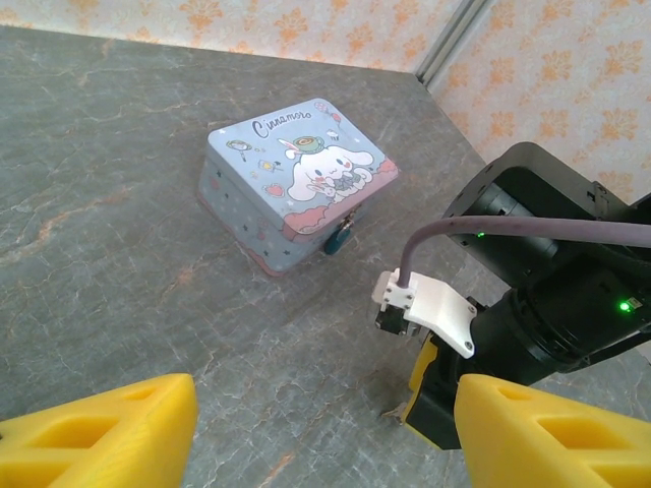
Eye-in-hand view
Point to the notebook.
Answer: Notebook not found
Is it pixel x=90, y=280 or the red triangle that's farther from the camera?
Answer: No red triangle visible
is there a tin here
Write 1 for yes and 0 for no.
Answer: 1
